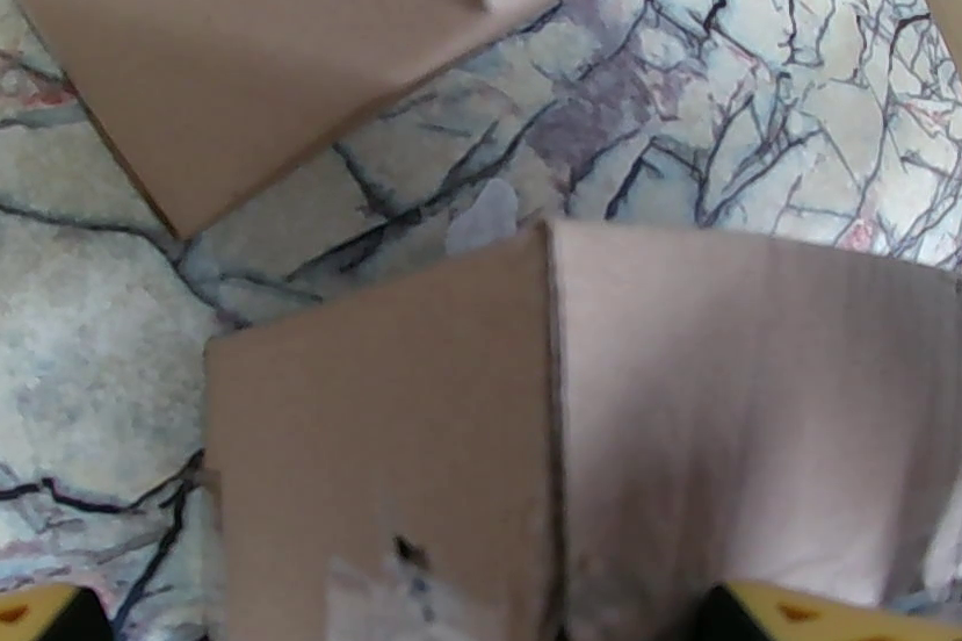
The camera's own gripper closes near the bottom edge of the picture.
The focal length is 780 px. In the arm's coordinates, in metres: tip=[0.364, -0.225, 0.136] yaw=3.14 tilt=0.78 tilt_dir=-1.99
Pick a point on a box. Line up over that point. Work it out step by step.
Box: pixel (494, 469)
Spot straight below the gripper: (203, 510)
Offset right in the picture ≈ 0.006 m
Offset up in the picture ≈ 0.019 m
Picture right, in the arm's axes = (cos(yaw), sin(yaw)) = (cos(3.14), sin(3.14)) = (-1.000, 0.002)
Picture up, in the arm's axes = (-sin(yaw), cos(yaw)) = (-0.002, -1.000)
Move = offset right × picture right + offset up × picture up = 0.006 × (-1.000, 0.002) + 0.019 × (-0.002, -1.000) = (-0.006, -0.019) m
New position = tip + move = (0.364, -0.225) + (-0.006, -0.019) = (0.358, -0.244) m
Length of the move = √((-0.006)² + (-0.019)²) = 0.01992 m
Lined up already (within 0.02 m)? 0.01992 < 0.02, so yes
